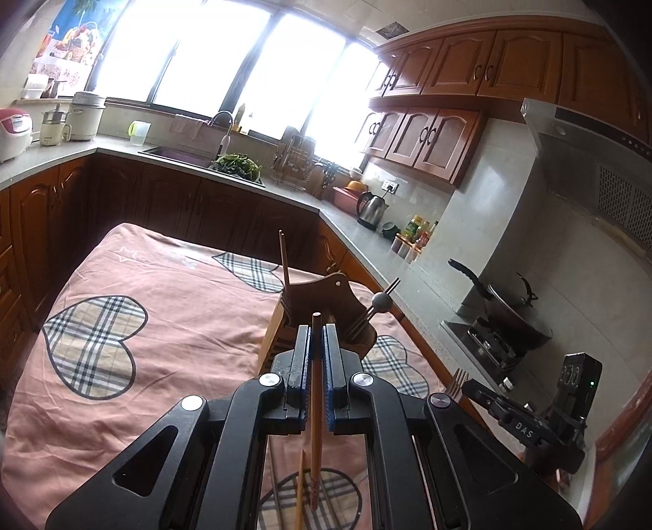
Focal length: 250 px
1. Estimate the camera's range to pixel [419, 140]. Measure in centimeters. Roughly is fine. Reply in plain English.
Estimated at 120cm.
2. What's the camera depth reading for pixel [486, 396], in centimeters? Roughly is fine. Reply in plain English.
It's 19cm away.
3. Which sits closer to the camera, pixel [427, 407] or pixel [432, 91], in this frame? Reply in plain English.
Going with pixel [427, 407].
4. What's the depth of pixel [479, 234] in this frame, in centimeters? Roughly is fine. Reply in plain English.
Its depth is about 86cm.
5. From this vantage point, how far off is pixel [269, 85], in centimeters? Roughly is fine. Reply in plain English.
I'd say 164cm.
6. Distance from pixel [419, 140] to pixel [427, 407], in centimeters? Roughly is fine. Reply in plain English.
Looks like 148cm.
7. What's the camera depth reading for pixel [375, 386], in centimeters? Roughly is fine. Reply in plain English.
8cm or so.
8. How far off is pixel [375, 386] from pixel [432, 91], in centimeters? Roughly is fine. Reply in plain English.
That's roughly 147cm.
